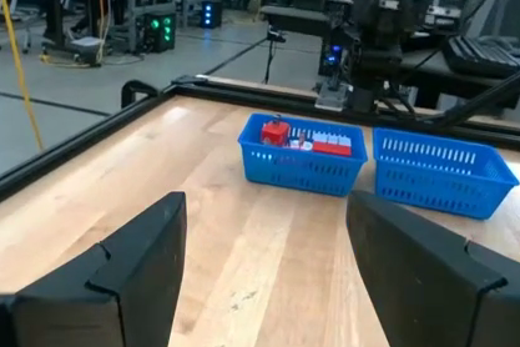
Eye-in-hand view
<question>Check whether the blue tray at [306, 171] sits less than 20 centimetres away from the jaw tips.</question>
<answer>No.</answer>
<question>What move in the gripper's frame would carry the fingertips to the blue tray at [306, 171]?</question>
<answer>Right 8.1 centimetres / down 15.0 centimetres / forward 34.1 centimetres.</answer>
